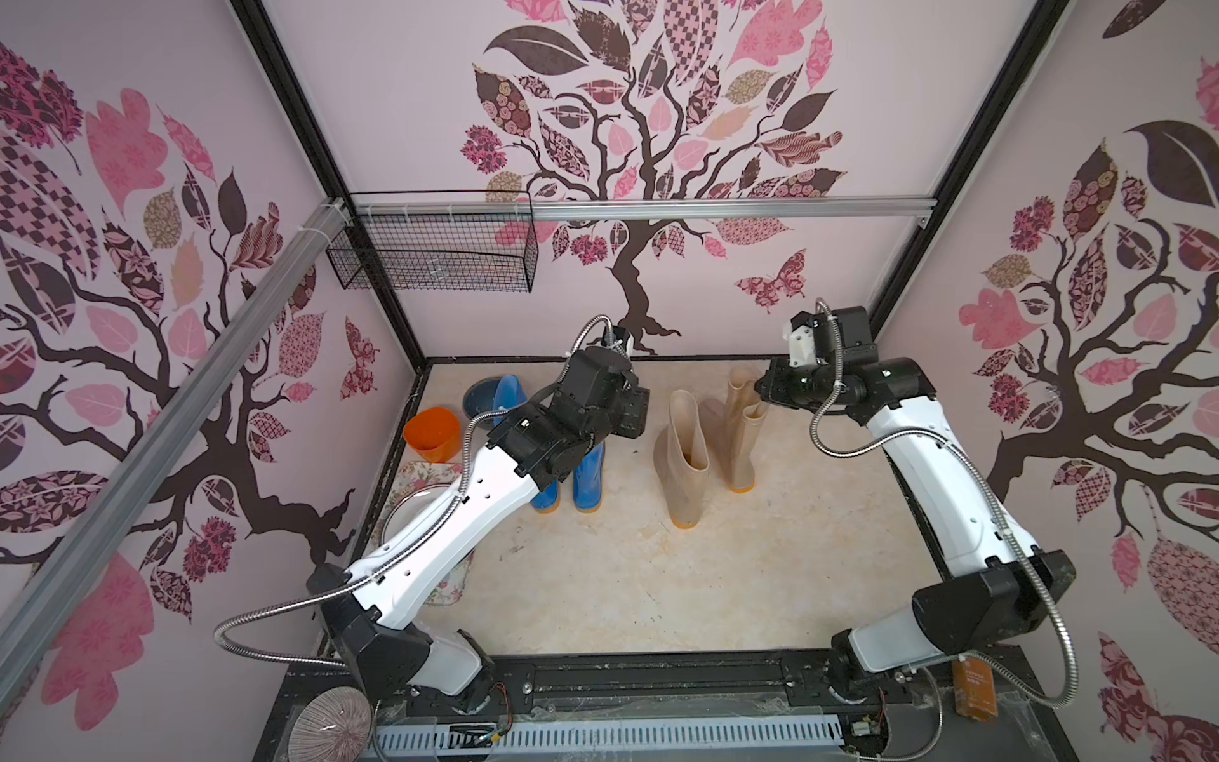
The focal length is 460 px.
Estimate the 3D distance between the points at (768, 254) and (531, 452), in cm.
83.5
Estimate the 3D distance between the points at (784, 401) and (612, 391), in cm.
30.6
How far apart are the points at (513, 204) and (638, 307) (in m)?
0.384
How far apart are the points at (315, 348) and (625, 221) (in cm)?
66.0
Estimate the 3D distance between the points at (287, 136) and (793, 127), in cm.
89.0
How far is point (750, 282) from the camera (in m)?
1.126
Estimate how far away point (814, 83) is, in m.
0.790
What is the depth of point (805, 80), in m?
0.788
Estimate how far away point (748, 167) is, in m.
0.904
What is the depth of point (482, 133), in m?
0.839
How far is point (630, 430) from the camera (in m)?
0.629
